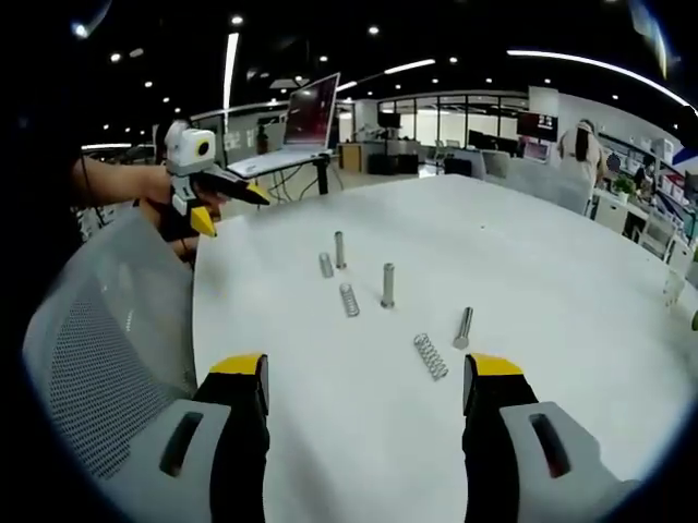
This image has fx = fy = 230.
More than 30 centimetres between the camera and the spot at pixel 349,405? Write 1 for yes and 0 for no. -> 0
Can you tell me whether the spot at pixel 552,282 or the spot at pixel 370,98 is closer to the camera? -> the spot at pixel 552,282
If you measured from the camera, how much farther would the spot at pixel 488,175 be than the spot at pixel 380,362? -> ~210.4 centimetres
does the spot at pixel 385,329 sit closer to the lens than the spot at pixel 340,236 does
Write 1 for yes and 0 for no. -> 1
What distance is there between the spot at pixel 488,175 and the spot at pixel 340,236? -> ~269.9 centimetres
